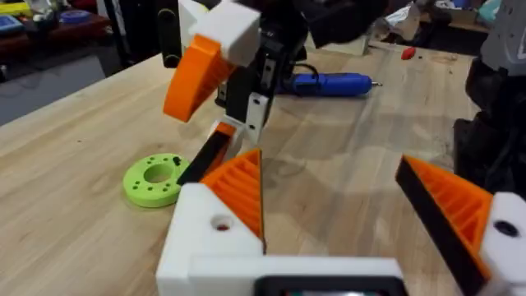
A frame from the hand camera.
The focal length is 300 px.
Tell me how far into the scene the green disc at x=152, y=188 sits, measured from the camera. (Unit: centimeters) 38.1 cm
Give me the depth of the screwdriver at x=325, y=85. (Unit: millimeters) 595 mm
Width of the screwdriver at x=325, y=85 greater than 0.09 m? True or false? false
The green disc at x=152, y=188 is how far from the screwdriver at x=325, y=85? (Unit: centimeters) 38.7 cm
